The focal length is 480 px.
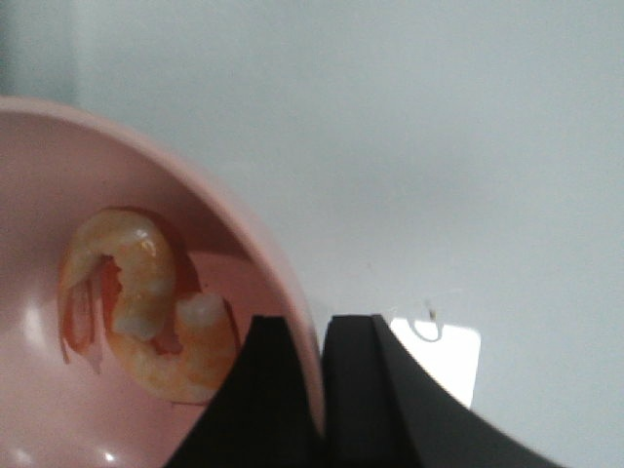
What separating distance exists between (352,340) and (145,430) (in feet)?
0.30

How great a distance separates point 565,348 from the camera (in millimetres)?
206

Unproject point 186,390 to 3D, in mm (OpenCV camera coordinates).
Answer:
(-39, 54, 154)

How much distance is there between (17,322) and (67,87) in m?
0.11

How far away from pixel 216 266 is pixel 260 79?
0.307ft

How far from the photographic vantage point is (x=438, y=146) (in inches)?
8.02

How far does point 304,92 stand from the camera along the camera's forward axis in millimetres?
207

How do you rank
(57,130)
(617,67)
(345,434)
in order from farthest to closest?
1. (617,67)
2. (57,130)
3. (345,434)

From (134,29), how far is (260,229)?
10.3 cm

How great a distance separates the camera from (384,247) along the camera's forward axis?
20.9 cm

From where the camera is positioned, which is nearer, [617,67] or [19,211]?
[19,211]

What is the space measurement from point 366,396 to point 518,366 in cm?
14.8

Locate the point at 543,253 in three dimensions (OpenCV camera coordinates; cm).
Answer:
(9.9, 1.3, 20.3)

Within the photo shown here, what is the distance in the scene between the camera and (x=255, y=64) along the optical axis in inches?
8.17

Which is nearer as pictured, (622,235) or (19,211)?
(19,211)

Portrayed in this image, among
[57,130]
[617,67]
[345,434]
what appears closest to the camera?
[345,434]

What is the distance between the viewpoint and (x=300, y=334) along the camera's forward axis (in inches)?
4.10

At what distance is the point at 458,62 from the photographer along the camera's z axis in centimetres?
20.0

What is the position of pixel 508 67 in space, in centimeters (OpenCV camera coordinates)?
(8.2, -6.3, 19.8)

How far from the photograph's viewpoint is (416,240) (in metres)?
0.21

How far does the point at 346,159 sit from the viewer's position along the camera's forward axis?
0.21m

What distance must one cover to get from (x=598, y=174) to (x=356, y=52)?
11.2 cm

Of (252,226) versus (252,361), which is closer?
(252,361)
